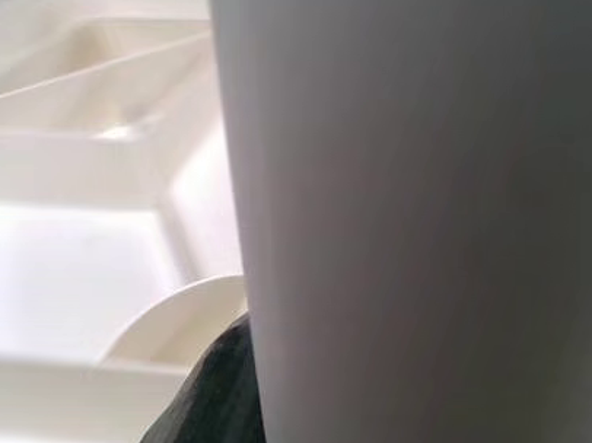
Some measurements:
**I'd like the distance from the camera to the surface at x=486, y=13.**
4.0 centimeters

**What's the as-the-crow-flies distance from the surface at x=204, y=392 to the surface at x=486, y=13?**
4.6 centimeters

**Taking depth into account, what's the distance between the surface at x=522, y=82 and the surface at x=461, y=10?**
0.7 centimeters

